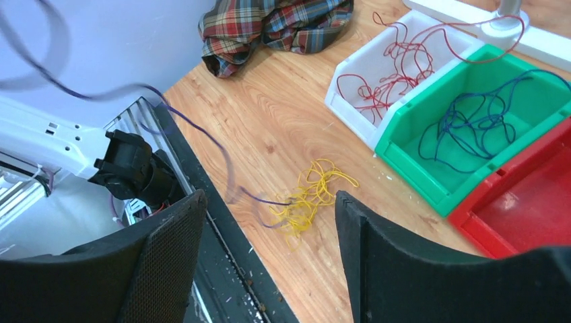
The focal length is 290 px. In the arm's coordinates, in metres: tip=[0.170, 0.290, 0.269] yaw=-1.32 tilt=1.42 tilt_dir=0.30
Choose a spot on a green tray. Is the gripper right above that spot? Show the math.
Green tray: pixel (540, 109)
Going straight down, the gripper lands at: (350, 277)
Error right in the picture ≈ 0.245 m
Error up in the picture ≈ 0.161 m
Picture right, in the arm's axes = (cos(yaw), sin(yaw)) = (cos(-1.32), sin(-1.32)) = (0.248, -0.969)
Picture up, in the arm's axes = (-sin(yaw), cos(yaw)) = (0.969, 0.248)
Move = error right · picture right + error up · picture up = 0.245 · (0.248, -0.969) + 0.161 · (0.969, 0.248) = (0.217, -0.197) m
Target = tip + move = (0.170, 0.290) + (0.217, -0.197) = (0.387, 0.093) m
Length of the move = √(0.217² + (-0.197)²) = 0.293 m
Lined up (within 0.02 m)? 0.293 ≥ 0.02, so no
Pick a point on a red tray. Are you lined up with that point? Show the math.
Red tray: pixel (512, 215)
Going straight down, the gripper lands at: (350, 277)
Error right in the picture ≈ 0.189 m
Error up in the picture ≈ 0.053 m
Picture right, in the arm's axes = (cos(yaw), sin(yaw)) = (cos(-1.32), sin(-1.32)) = (0.248, -0.969)
Picture up, in the arm's axes = (-sin(yaw), cos(yaw)) = (0.969, 0.248)
Move = error right · picture right + error up · picture up = 0.189 · (0.248, -0.969) + 0.053 · (0.969, 0.248) = (0.098, -0.170) m
Target = tip + move = (0.170, 0.290) + (0.098, -0.170) = (0.268, 0.120) m
Length of the move = √(0.098² + (-0.170)²) = 0.196 m
Lined up (within 0.02 m)? 0.196 ≥ 0.02, so no
